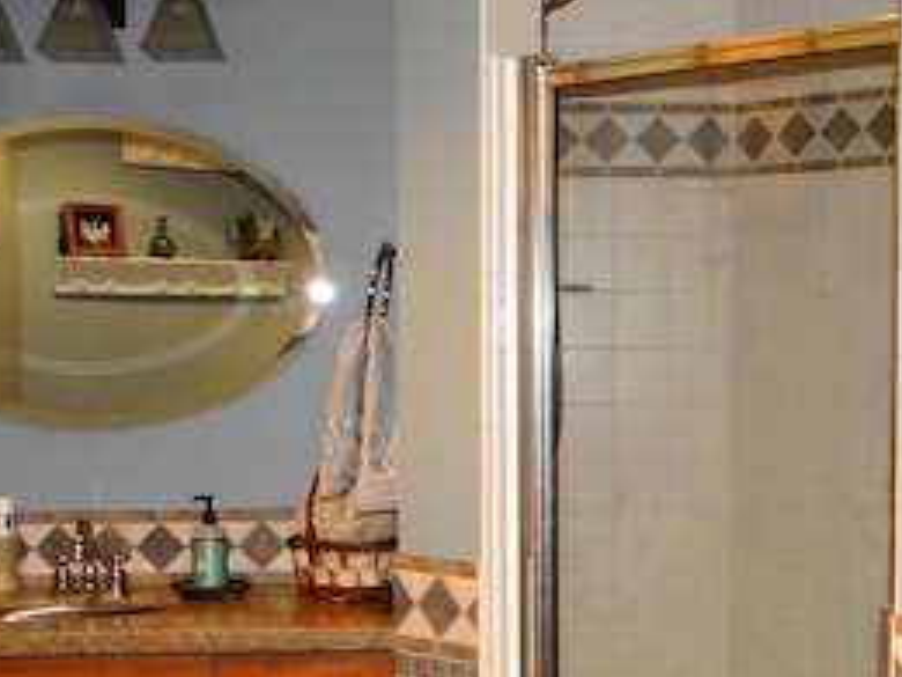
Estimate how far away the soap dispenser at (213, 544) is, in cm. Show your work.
Edges: (209, 494), (211, 593)
Physical size ≈ 19.5 cm
Size in the image = √((211 − 209)² + (593 − 494)²) = 99 px
Focal length ≈ 1700 px
Depth = focal length × physical size / size in the image = 1700 × 19.5 / 99 = 334.8 cm
